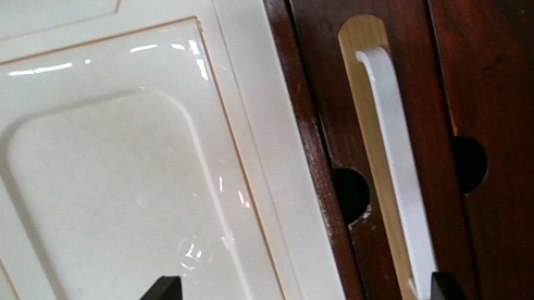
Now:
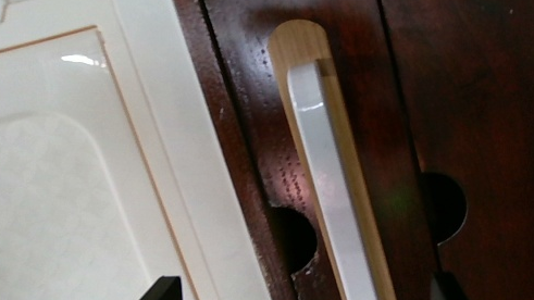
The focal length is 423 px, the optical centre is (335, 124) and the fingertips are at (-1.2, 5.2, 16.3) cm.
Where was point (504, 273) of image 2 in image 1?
[514, 216]
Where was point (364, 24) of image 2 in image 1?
[413, 19]
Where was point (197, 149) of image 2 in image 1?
[276, 120]
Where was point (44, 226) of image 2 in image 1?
[136, 190]
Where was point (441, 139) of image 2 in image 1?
[469, 110]
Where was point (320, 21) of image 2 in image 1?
[380, 15]
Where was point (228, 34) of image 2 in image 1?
[306, 25]
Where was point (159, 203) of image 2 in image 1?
[240, 168]
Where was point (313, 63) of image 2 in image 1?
[380, 47]
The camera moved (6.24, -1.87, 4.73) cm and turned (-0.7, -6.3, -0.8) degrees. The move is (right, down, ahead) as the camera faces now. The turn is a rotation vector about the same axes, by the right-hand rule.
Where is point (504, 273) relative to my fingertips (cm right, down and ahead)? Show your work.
Match in image 1: (514, 216)
Lens distortion: small
Corrected for the turn = (514, 216) rotated by (0.7, 6.3, 0.8) degrees = (570, 218)
Disparity in x = 570 - 504 = 66 px
Pixels from centre = 570 - 335 = 235 px
Depth = (focal length * move right - pixels from centre * move ahead) / disparity = (423 * 6.24 - 235 * 4.73) / 66 = (2639.52 - 1111.55) / 66 = 1527.97 / 66 = 23.2 cm
Right of the camera = (x - centre x) * depth / focal length = (504 - 335) * 23.2 / 423 = 9.3 cm
Down from the camera = (y - centre y) * depth / focal length = (273 - 124) * 23.2 / 423 = 8.2 cm
From the fingertips = (right, down, depth) - fingertips = (9.3, 8.2, 23.2) - (-1.2, 5.2, 16.3) = (10.5, 3.0, 6.9) cm
Is that point where the fingertips would close? no
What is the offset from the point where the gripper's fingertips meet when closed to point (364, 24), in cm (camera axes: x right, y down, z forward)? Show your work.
Match in image 1: (413, 19)
Lens distortion: small
Corrected for the turn = (413, 19) rotated by (0.7, 6.3, 0.8) degrees = (464, 12)
Disparity in x = 464 - 364 = 100 px
Pixels from centre = 464 - 335 = 129 px
Depth = (focal length * move right - pixels from centre * move ahead) / disparity = (423 * 6.24 - 129 * 4.73) / 100 = (2639.52 - 610.17) / 100 = 2029.35 / 100 = 20.3 cm
Right of the camera = (x - centre x) * depth / focal length = (364 - 335) * 20.3 / 423 = 1.4 cm
Down from the camera = (y - centre y) * depth / focal length = (24 - 124) * 20.3 / 423 = -4.8 cm
From the fingertips = (right, down, depth) - fingertips = (1.4, -4.8, 20.3) - (-1.2, 5.2, 16.3) = (2.6, -10.0, 4.0) cm
Is that point where the fingertips would close? no
